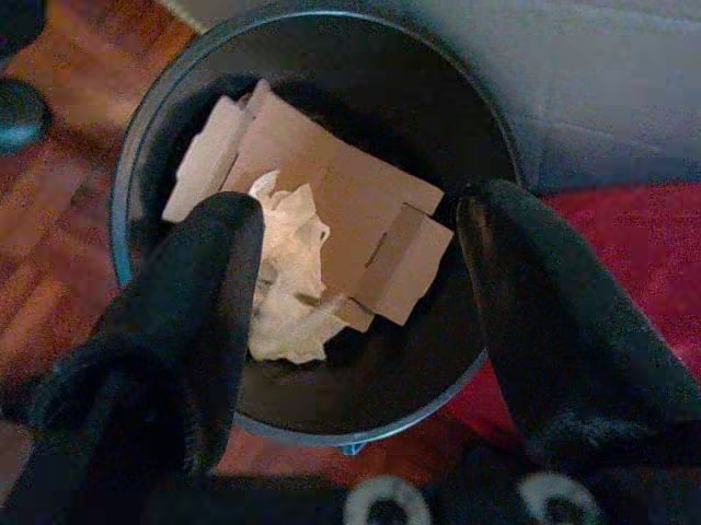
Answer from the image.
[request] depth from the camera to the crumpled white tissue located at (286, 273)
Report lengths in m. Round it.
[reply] 0.38 m
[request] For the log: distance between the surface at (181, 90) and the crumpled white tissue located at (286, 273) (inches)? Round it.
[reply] 7 in
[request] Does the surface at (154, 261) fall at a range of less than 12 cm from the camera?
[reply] yes
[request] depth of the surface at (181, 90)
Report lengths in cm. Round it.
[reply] 26 cm
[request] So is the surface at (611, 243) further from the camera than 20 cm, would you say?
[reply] yes
